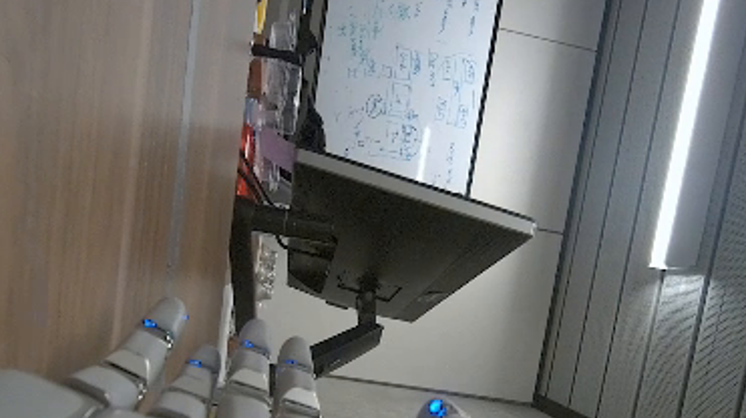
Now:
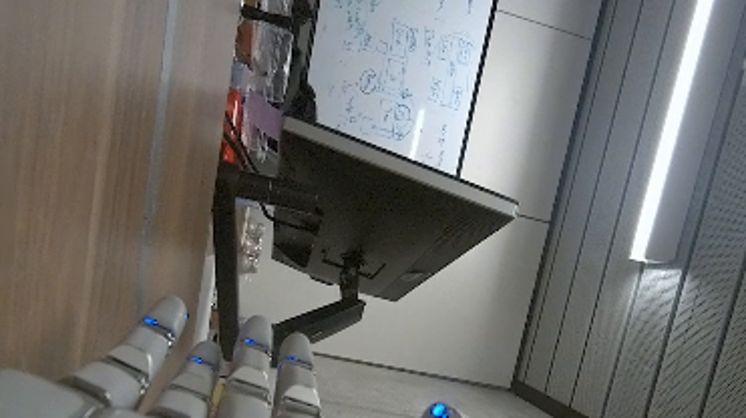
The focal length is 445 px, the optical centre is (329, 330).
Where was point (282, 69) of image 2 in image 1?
[292, 101]
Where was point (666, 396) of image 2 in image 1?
[697, 407]
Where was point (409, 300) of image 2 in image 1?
[426, 321]
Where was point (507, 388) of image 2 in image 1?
[530, 404]
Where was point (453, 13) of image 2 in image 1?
[455, 34]
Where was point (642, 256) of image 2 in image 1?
[662, 263]
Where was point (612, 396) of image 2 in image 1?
[640, 409]
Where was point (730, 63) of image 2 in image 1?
[741, 67]
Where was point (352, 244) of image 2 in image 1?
[367, 268]
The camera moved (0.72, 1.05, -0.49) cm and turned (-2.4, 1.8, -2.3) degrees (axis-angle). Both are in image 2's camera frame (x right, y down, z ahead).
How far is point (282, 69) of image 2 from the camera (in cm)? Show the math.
In image 1: (292, 101)
Lens distortion: small, but non-square pixels can throw off triangulation
Estimated depth ≈ 79.9 cm
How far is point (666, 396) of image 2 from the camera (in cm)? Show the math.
In image 1: (697, 407)
Lens distortion: small
Corrected for the turn = (697, 407) rotated by (2.4, -1.8, 2.3) degrees = (669, 400)
Shift in y = 400 − 396 = 4 px, too small to triangulate
Estimated depth ≈ 161.0 cm
